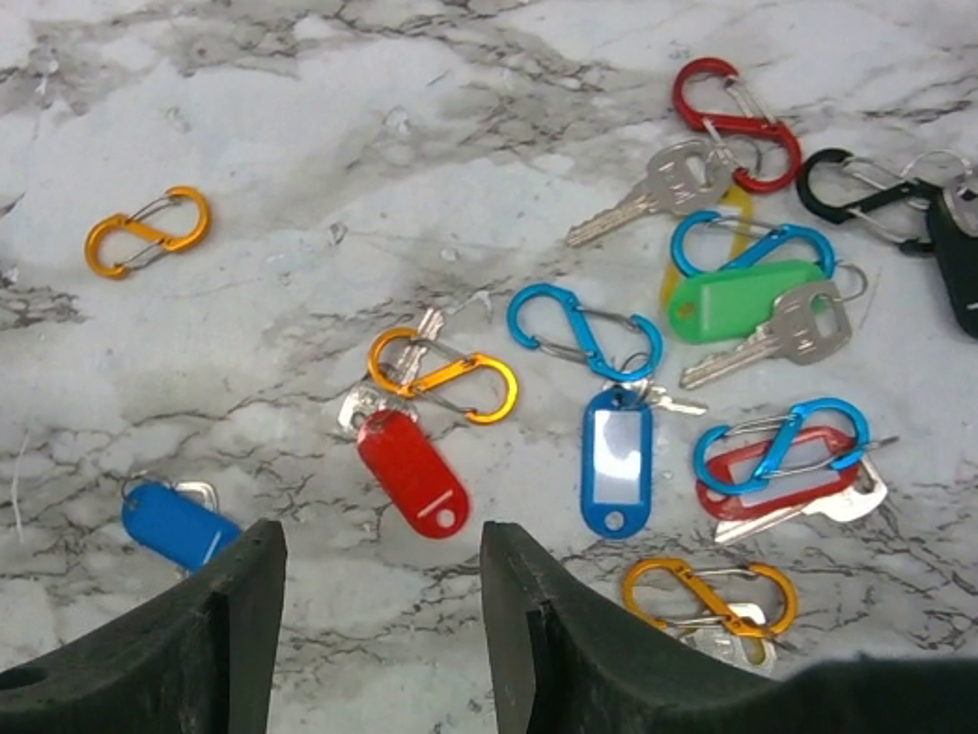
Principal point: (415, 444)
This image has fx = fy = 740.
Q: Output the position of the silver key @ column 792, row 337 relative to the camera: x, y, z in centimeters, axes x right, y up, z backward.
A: (11.8, 3.4, -22.9)
